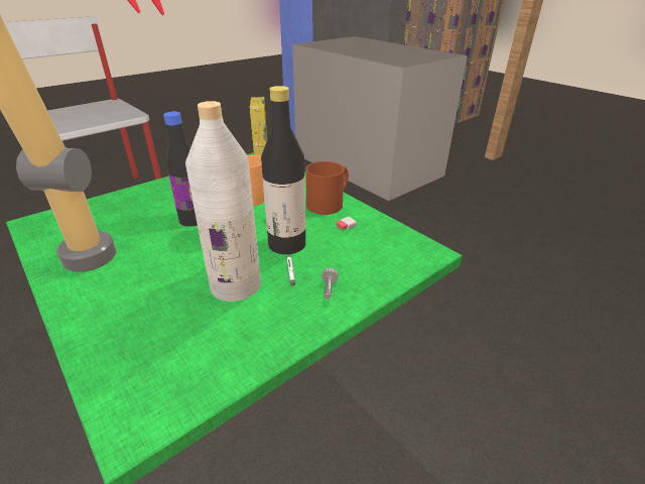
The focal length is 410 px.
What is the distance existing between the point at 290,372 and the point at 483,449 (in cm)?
78.9

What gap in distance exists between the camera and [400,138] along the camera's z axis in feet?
6.73

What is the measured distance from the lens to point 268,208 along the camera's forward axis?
0.75 m

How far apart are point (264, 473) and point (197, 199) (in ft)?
2.60

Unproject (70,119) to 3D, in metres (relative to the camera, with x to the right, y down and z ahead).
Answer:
(-1.181, -0.573, 1.911)

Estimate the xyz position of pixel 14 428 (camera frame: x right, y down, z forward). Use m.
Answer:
(-0.855, 0.516, 1.135)

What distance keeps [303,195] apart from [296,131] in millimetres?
2010

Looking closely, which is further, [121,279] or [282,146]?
[121,279]

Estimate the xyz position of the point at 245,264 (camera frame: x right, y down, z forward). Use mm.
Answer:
(-123, 36, 652)

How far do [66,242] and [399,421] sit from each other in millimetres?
947

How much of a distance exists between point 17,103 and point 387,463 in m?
1.09

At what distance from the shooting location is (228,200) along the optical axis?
578 millimetres

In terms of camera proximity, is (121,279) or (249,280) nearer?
(249,280)

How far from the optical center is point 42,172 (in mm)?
643

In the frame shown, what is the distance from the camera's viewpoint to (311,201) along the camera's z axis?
35.86 inches

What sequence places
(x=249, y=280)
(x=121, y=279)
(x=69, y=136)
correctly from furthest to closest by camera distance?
(x=69, y=136), (x=121, y=279), (x=249, y=280)

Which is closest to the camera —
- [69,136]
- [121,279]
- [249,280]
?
[249,280]

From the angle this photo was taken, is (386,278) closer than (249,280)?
No

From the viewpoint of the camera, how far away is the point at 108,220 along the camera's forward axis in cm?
89.3

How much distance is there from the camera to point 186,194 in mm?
831

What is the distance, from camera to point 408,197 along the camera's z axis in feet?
7.45

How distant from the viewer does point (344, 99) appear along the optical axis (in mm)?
2207

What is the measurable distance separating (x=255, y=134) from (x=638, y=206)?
7.182 ft
